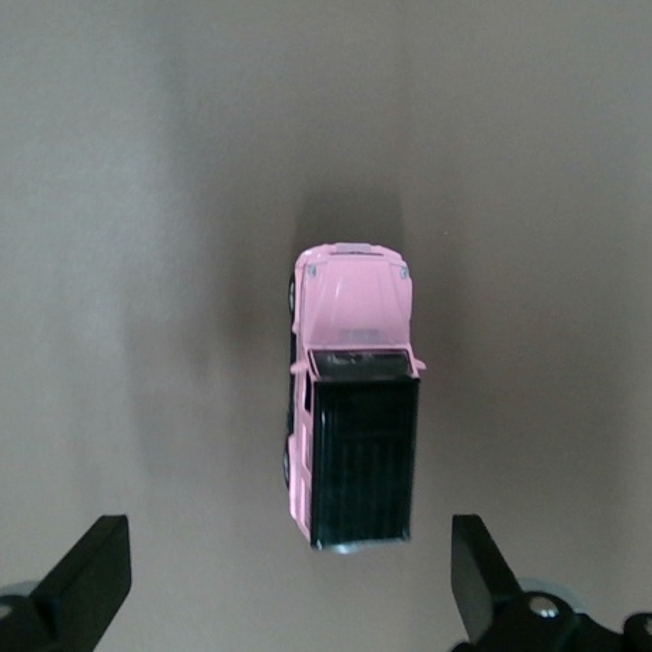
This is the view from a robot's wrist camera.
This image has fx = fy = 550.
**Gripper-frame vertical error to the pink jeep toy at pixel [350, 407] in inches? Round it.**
The TCP, moving up or down in the tool frame to center on the pink jeep toy at pixel [350, 407], needs to go 1 inch up.

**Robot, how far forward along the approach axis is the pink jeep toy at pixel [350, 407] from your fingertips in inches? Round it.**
Moving straight along its axis, the tool tip reaches the level of the pink jeep toy at pixel [350, 407] after 2 inches.

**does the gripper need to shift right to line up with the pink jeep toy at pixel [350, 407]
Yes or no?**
Yes.

